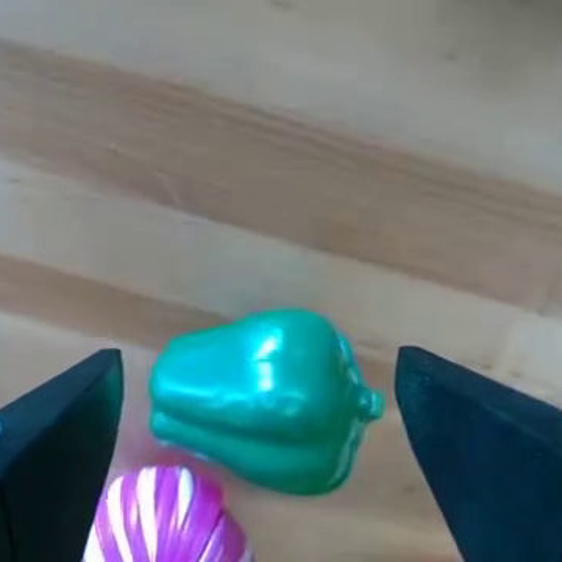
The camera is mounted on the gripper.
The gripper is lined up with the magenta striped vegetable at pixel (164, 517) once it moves 2.3 centimeters to the left and 4.7 centimeters down.
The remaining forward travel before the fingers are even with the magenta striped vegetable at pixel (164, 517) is 0.6 centimeters.
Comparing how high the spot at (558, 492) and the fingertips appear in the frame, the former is lower.
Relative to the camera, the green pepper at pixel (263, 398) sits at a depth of 10.4 centimeters.
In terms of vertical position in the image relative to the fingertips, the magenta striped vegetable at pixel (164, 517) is further down.
